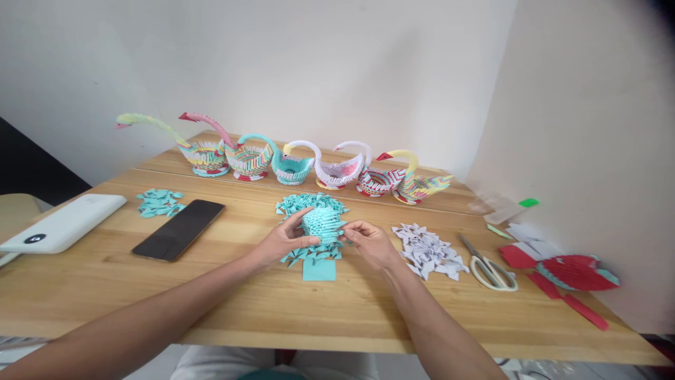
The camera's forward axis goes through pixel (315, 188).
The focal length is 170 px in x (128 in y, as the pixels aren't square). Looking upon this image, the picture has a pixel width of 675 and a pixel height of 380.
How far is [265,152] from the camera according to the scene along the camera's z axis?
17.57 inches

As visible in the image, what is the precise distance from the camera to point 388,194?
0.584m

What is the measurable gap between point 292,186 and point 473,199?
678 millimetres

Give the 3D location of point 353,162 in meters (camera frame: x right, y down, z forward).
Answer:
(0.121, -0.110, 0.521)

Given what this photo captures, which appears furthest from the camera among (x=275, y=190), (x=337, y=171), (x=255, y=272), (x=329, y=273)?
(x=337, y=171)

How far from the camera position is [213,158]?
0.445 metres

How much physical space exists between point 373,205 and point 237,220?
40.0cm

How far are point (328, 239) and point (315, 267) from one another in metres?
0.104

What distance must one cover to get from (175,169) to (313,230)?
0.493m

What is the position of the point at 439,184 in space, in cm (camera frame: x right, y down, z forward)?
(38.7, -1.9, 51.7)

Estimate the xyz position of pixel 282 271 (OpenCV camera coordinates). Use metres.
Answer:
(-0.060, 0.201, 0.307)

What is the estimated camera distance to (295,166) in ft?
1.772

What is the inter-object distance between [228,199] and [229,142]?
0.204 m

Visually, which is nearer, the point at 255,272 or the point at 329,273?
the point at 255,272

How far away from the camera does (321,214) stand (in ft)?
0.912

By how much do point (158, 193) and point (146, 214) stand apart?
7.6cm

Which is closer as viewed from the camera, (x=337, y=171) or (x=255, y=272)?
(x=255, y=272)

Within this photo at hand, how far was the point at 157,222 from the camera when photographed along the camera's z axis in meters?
0.341

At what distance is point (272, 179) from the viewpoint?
52.7cm

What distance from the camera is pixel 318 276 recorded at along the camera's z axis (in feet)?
1.011

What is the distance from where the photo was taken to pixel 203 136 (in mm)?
705

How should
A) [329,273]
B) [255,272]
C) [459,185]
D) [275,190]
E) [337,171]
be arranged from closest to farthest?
[255,272], [329,273], [275,190], [337,171], [459,185]
